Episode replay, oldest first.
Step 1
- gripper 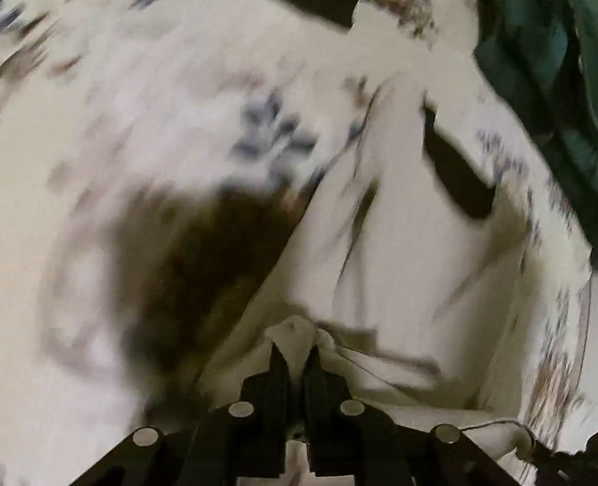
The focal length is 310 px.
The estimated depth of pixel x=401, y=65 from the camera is 13.4 inches.
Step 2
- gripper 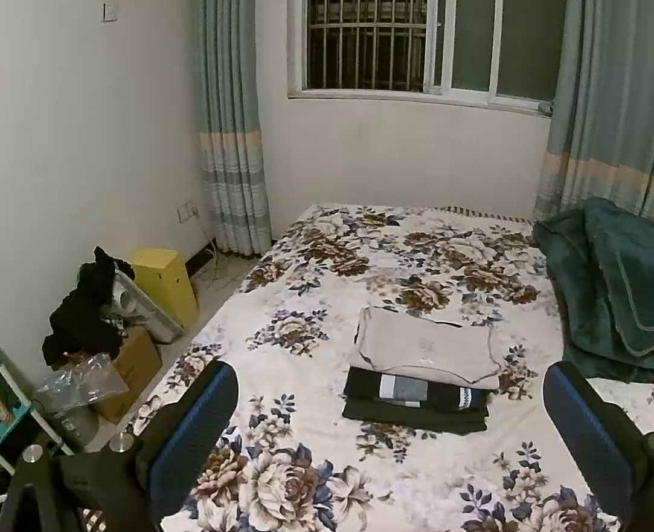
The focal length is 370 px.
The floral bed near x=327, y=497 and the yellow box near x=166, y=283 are 52.1 inches apart.
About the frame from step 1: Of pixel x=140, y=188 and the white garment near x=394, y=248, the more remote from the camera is the white garment near x=394, y=248.
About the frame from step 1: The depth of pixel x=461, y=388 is 11.9 inches.
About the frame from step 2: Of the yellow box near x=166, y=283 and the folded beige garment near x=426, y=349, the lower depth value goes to the folded beige garment.
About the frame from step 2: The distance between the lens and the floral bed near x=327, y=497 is 24.3 inches.
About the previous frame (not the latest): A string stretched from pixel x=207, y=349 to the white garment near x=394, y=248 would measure 7.5 inches.
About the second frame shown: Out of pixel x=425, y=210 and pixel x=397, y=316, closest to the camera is pixel x=397, y=316.
